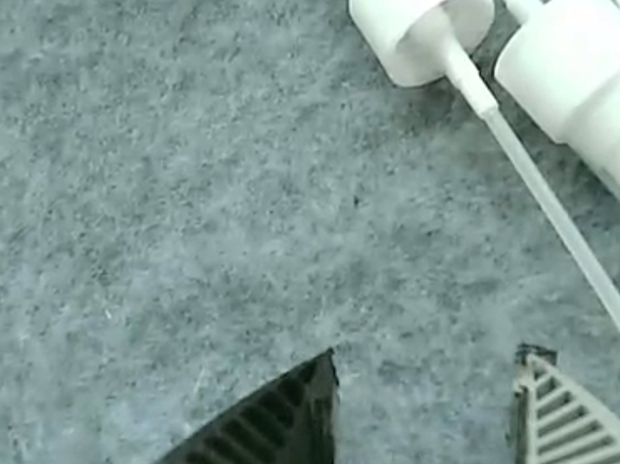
(1) Tell me how far it is between the point at (346, 46) and the point at (305, 64). Report lengths in inches. Format: JSON
Solution: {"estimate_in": 0.4}
(2) How far is the point at (491, 39) from the point at (206, 164)? Report lengths in inches. Format: JSON
Solution: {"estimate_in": 2.6}
(3) What's the distance to the point at (332, 99) from the camera position? Report lengths in inches. Format: JSON
Solution: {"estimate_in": 6.3}
(4) How far is the point at (305, 64) from me, looking through this camera? Report lengths in inches. Format: JSON
Solution: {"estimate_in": 6.4}
